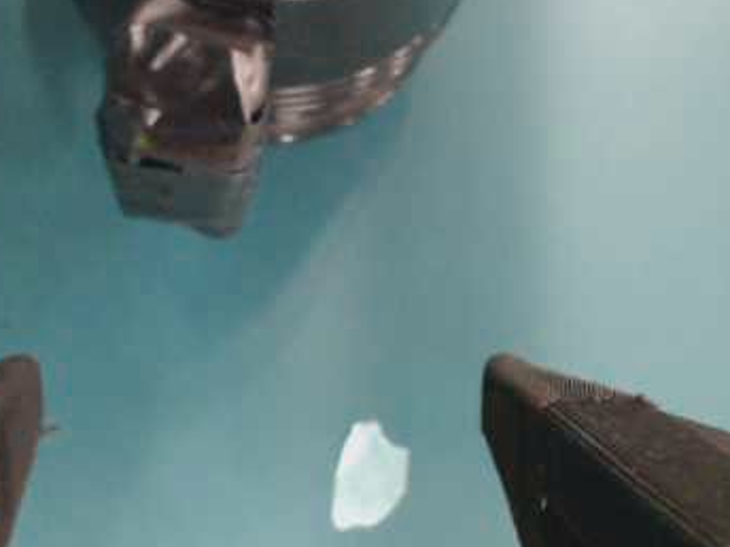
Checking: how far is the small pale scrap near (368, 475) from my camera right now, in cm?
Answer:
23.3 cm
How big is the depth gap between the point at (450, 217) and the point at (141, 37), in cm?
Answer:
7.3 cm
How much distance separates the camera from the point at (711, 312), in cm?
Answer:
24.6 cm
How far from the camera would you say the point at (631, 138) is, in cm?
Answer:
25.3 cm
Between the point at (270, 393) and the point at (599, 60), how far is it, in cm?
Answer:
8.8 cm
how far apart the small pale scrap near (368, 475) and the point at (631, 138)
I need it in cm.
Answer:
7.9 cm
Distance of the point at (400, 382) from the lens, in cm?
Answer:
23.8 cm
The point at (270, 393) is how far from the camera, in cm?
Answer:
23.5 cm
